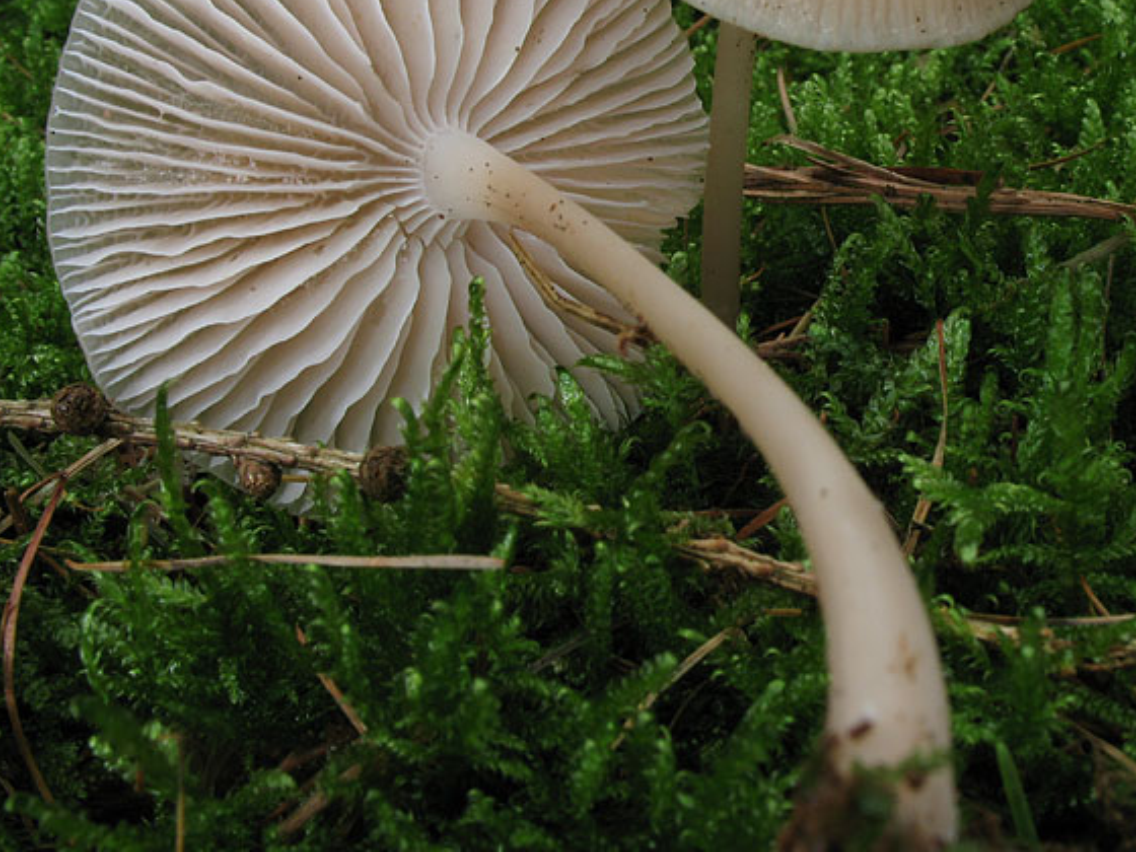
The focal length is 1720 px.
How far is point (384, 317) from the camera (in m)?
0.12
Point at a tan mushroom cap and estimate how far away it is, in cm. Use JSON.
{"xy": [333, 122], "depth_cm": 11.9}
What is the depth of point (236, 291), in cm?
11.9
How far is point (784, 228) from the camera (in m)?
0.14
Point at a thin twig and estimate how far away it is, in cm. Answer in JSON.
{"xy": [297, 560], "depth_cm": 11.2}
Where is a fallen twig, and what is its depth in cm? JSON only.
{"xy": [913, 185], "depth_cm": 14.5}
